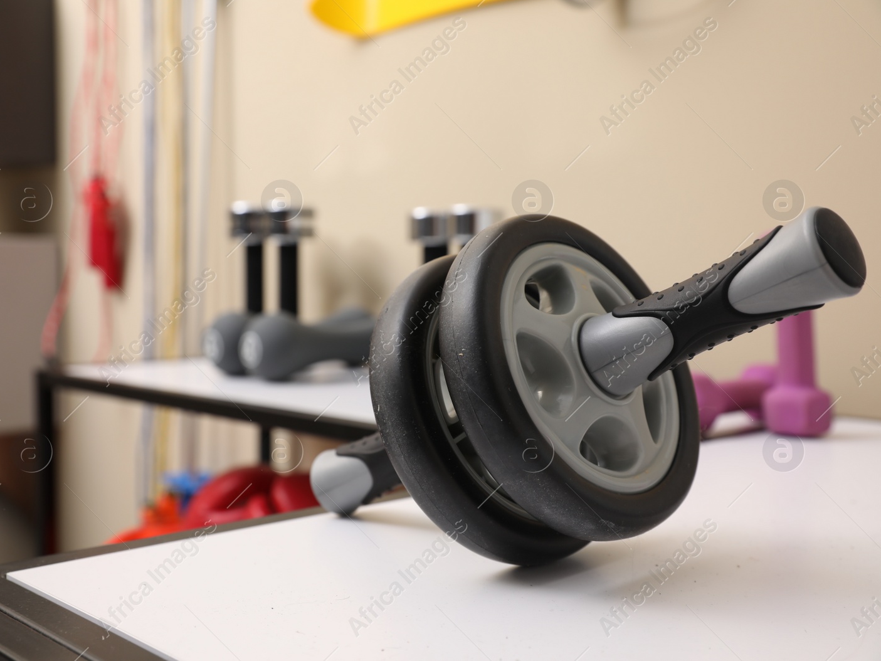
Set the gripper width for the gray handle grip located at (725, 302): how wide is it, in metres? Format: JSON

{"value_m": 0.032}

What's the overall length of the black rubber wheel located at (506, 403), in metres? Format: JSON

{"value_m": 0.150}

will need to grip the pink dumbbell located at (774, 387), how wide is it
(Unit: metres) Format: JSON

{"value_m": 0.082}

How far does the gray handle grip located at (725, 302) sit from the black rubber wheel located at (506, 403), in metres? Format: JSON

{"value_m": 0.108}

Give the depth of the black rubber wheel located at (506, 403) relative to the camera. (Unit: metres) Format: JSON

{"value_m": 0.583}

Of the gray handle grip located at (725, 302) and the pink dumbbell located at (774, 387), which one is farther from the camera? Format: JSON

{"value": "pink dumbbell"}

